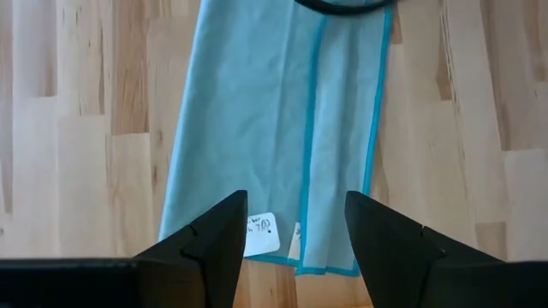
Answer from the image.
EE-frame delta to the white tag located at x=261, y=236: Left 2 cm, down 11 cm and forward 12 cm.
camera depth of the cloth located at x=280, y=108: 28 cm.
